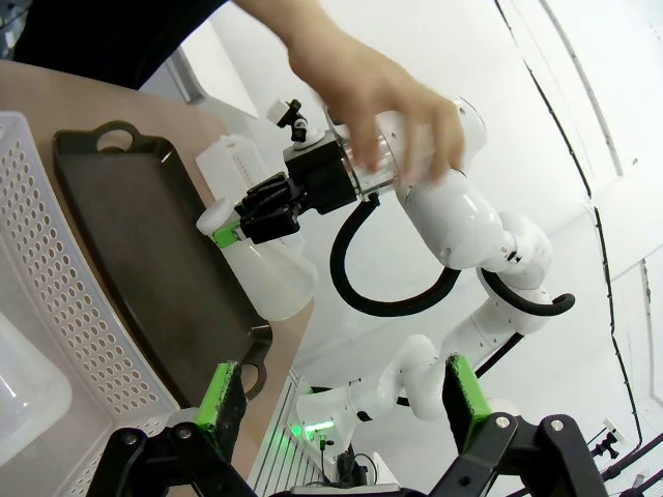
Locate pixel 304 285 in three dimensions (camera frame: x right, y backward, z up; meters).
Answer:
(-0.039, -0.543, -0.046)

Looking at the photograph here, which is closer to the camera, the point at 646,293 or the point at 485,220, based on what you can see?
the point at 485,220

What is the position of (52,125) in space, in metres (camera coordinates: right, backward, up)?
(-0.332, -0.341, 0.152)

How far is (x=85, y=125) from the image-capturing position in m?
0.404

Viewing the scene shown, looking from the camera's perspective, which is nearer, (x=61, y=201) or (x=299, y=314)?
(x=61, y=201)

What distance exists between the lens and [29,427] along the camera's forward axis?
0.132 meters

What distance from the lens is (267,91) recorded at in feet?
4.474

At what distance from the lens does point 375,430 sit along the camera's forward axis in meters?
1.789

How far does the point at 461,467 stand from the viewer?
0.074 m

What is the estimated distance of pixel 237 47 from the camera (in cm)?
132.4

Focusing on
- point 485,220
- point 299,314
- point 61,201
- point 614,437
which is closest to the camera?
point 61,201

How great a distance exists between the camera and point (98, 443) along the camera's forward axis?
0.247 metres

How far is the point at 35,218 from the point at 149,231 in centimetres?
22.9

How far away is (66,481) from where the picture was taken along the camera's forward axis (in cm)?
19.6

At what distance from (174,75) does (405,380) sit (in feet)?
3.614

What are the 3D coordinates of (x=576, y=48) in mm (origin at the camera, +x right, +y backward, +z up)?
(1118, -1265, 937)

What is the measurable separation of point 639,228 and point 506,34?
3.751 ft

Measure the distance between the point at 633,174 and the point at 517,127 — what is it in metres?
0.700

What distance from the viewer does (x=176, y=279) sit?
0.472m

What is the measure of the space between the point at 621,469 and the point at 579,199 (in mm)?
1238

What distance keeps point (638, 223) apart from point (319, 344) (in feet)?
5.617

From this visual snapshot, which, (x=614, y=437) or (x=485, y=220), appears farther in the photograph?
(x=614, y=437)

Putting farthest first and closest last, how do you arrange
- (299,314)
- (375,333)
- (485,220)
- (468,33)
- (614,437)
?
(375,333), (468,33), (299,314), (614,437), (485,220)
